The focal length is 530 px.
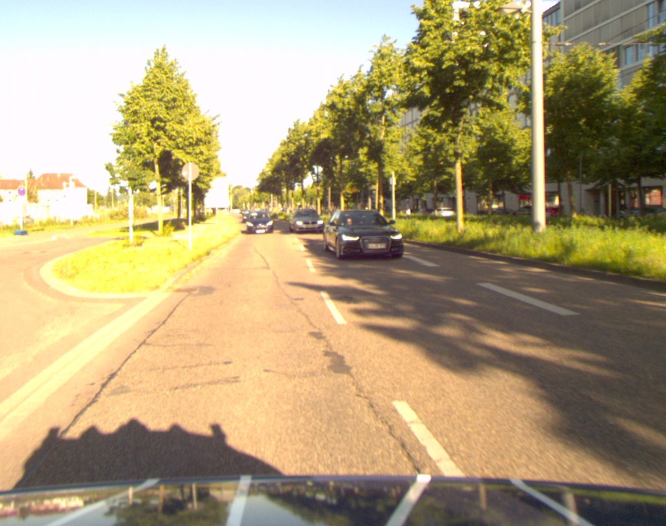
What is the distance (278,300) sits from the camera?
32.4ft

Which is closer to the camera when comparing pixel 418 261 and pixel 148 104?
pixel 418 261

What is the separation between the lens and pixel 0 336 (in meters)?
6.74

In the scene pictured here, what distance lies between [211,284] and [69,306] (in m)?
3.50

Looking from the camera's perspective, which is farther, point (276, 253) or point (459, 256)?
point (276, 253)

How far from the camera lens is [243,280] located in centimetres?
1239

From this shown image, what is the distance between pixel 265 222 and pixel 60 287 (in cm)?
2391

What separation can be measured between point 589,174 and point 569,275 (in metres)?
42.3

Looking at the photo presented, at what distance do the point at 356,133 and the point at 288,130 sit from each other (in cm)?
1700

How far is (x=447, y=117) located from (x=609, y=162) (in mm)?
28406

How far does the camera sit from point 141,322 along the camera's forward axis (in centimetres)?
792

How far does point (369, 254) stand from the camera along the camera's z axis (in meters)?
16.1

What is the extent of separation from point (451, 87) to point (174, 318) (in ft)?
44.1

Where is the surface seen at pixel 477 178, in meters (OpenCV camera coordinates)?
(16.71, -10.55, 67.24)

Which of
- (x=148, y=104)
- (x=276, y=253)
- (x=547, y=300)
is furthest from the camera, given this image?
(x=148, y=104)

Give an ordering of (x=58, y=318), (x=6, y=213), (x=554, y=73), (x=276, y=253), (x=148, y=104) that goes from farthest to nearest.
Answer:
(x=6, y=213), (x=554, y=73), (x=148, y=104), (x=276, y=253), (x=58, y=318)

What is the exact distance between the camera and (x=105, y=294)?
985 cm

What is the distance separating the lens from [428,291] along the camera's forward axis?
35.2 feet

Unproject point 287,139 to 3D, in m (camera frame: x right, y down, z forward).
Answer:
(-4.62, -11.57, 48.16)

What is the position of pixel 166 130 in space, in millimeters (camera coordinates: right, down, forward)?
(-9162, -7105, 26843)

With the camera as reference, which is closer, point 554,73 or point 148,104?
point 148,104

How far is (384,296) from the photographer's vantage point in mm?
10256

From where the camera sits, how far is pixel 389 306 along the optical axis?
9.17m
